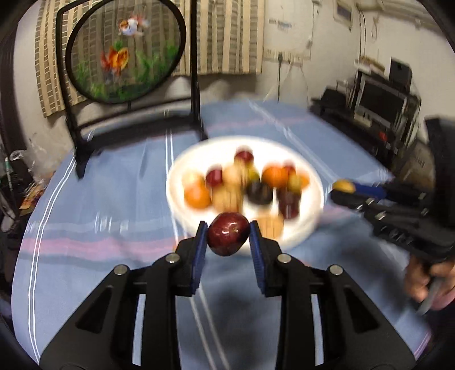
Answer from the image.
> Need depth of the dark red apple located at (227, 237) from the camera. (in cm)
10.5 centimeters.
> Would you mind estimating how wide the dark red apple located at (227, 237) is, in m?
0.025 meters.
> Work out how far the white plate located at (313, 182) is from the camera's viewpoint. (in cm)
28.4 centimeters.
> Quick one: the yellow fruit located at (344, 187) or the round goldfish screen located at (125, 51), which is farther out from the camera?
The round goldfish screen.
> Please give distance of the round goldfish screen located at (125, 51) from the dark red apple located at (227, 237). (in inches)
17.1 inches.
